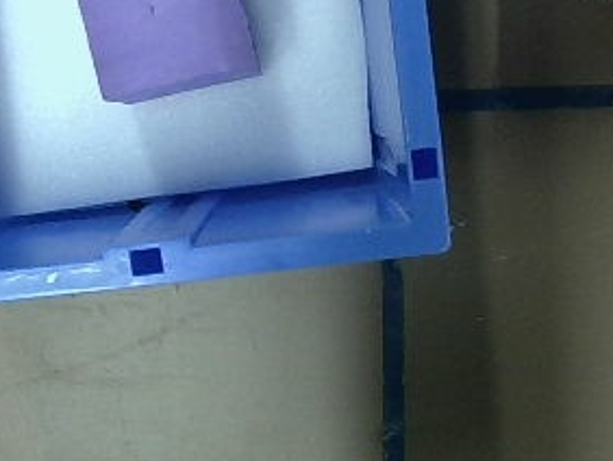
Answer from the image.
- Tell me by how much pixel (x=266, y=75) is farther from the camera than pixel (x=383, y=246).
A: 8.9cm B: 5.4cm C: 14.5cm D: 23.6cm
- A: 8.9cm
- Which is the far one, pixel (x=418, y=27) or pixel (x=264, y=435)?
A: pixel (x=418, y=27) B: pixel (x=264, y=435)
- B: pixel (x=264, y=435)
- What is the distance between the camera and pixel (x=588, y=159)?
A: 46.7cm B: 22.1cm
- A: 46.7cm
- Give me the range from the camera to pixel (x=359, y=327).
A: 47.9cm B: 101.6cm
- A: 47.9cm
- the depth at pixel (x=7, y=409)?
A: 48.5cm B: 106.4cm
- A: 48.5cm
